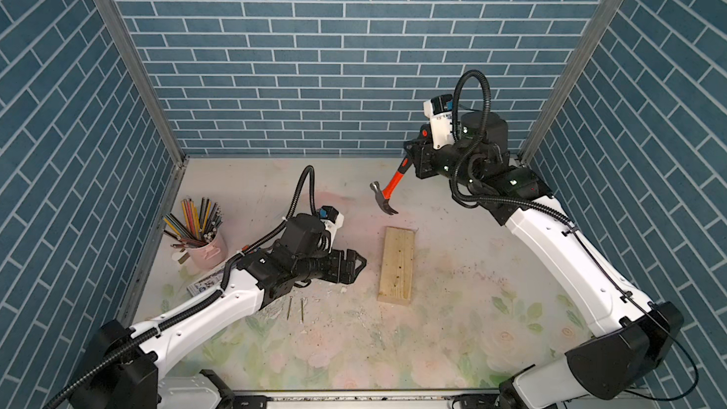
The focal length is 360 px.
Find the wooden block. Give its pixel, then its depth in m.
(395, 286), 0.898 m
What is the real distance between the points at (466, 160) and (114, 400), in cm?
55.7
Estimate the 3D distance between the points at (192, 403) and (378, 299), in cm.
47.3
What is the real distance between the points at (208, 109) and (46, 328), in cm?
68.5
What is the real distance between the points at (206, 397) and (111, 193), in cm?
57.5
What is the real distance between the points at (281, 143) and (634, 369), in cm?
104.3
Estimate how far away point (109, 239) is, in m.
0.90
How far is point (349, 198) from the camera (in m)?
1.12
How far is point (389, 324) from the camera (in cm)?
88.1
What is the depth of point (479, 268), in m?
0.98
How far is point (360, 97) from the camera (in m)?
1.09
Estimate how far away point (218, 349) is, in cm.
84.4
